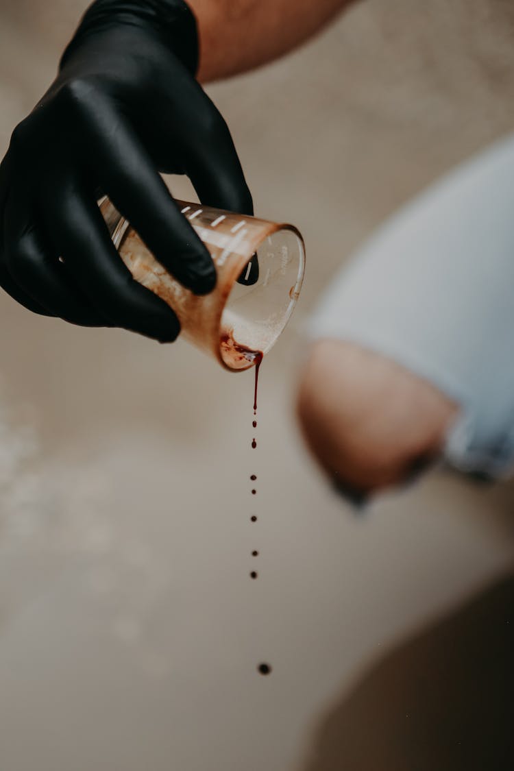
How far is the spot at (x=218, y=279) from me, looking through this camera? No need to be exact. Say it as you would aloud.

Two hundred seventy-eight millimetres.

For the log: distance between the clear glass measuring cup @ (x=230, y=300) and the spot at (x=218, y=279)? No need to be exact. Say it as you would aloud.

Fifty-seven millimetres.

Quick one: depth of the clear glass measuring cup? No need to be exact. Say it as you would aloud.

Three hundred thirty-five millimetres.

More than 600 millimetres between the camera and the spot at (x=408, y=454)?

No.

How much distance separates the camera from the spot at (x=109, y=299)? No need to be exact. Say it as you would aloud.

Three hundred four millimetres.

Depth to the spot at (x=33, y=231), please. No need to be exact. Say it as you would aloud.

Three hundred thirty millimetres.

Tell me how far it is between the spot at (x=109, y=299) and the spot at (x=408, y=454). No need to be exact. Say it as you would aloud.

One hundred sixty-two millimetres.

